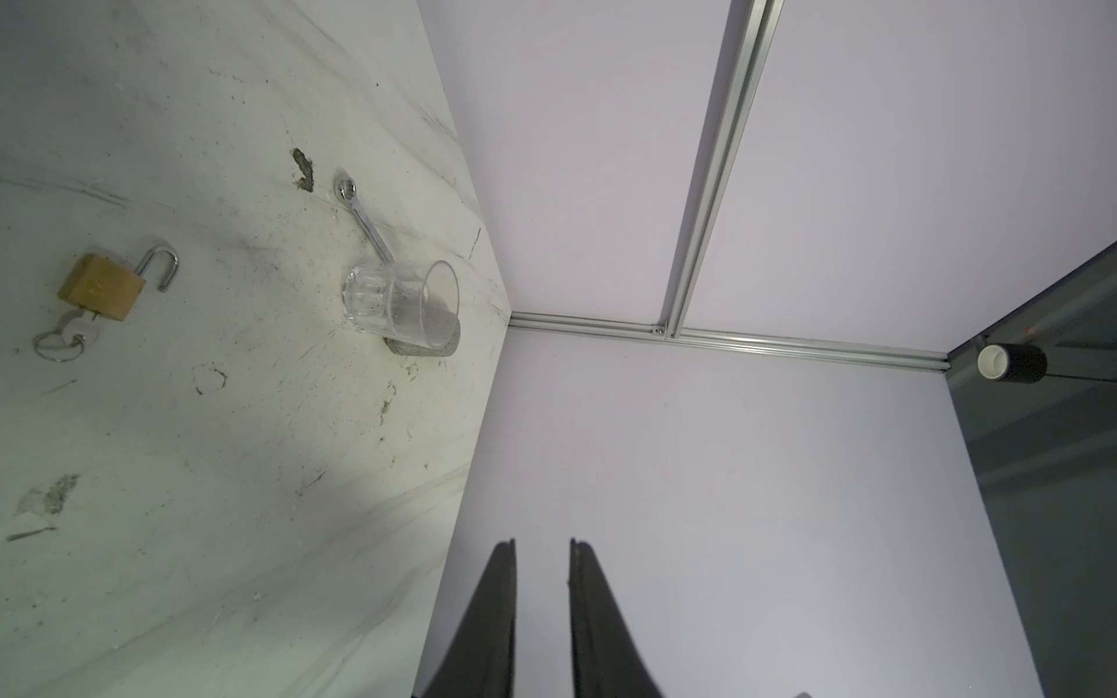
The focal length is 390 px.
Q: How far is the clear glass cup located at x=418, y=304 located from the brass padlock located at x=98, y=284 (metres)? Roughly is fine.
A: About 0.19 meters.
